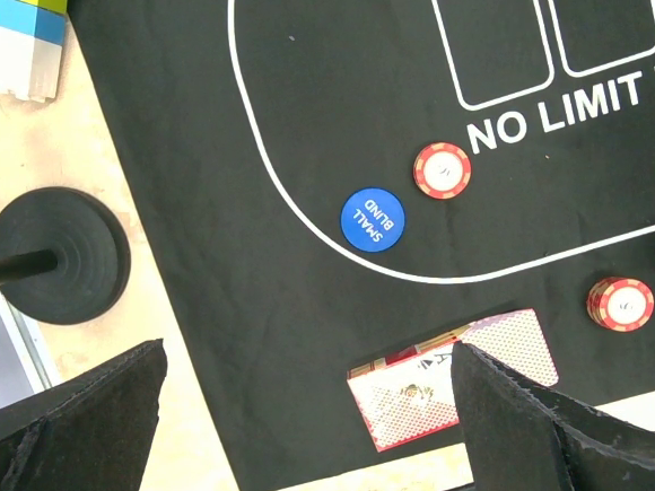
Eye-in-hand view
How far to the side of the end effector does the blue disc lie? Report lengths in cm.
right by 3.9
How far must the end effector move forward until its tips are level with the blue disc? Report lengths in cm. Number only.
19.7
